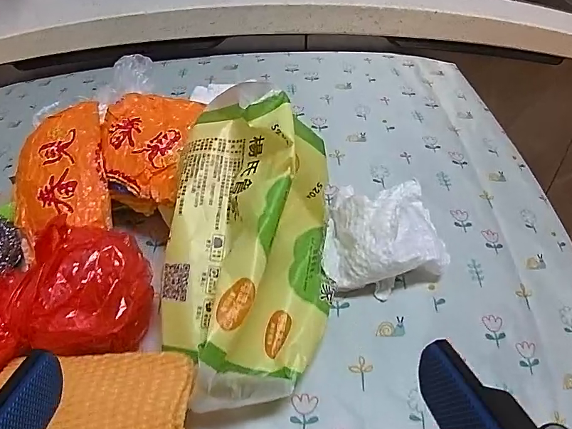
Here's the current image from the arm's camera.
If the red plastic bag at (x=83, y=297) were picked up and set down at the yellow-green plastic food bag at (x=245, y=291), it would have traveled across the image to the right.
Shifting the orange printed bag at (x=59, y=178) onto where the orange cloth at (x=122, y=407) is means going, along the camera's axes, 3.0 inches right, 4.6 inches down and 4.6 inches back.
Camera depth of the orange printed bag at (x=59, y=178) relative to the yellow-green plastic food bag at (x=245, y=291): farther.
